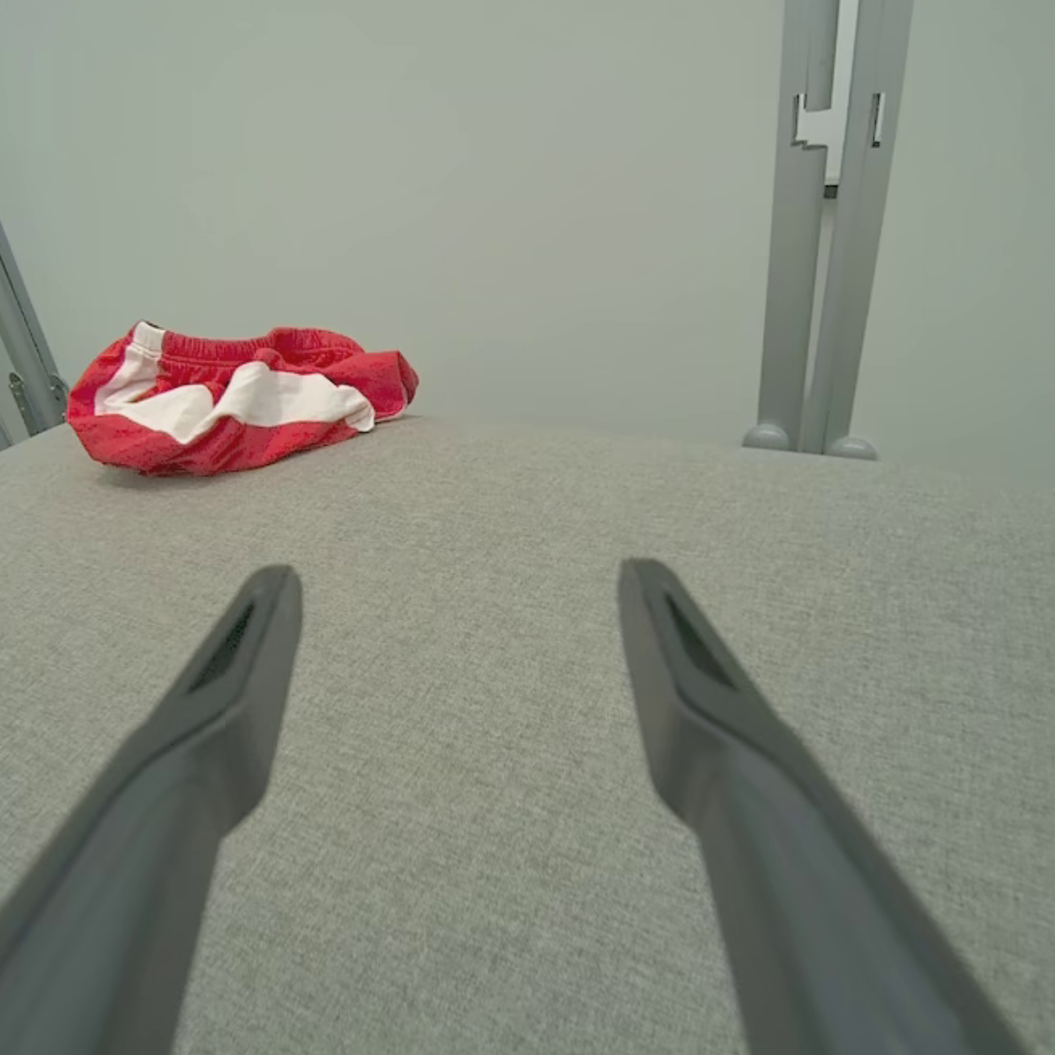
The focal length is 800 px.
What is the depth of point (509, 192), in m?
0.719
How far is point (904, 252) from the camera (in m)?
0.583
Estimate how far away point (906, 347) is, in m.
0.615
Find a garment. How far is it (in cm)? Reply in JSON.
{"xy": [240, 398], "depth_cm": 44.6}
